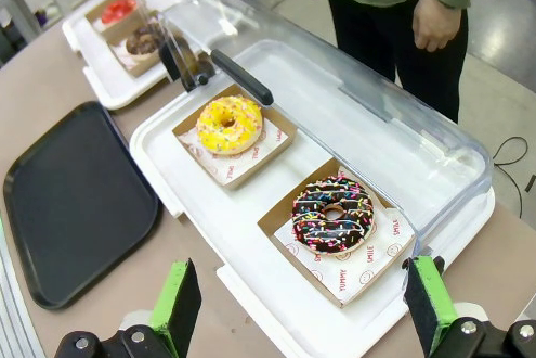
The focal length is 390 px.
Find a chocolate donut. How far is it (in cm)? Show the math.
Location: (340, 195)
Edge pixels: (292, 214), (373, 214)
Apparent span = 373 - 292 = 81 px
True span: about 8.8 cm
Distance from the camera = focal length * true span / apparent span = 390 * 8.8 / 81 = 42.4 cm
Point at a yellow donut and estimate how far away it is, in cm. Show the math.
Location: (230, 124)
Edge pixels: (197, 132), (262, 119)
Apparent span = sqrt((262 - 197)^2 + (132 - 119)^2) = 66 px
True span: about 9.3 cm
Distance from the camera = focal length * true span / apparent span = 390 * 9.3 / 66 = 55.0 cm
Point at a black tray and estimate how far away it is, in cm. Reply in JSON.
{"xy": [82, 205], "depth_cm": 51.5}
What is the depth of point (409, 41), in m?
0.864
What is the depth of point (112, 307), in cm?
42.0
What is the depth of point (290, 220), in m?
0.448
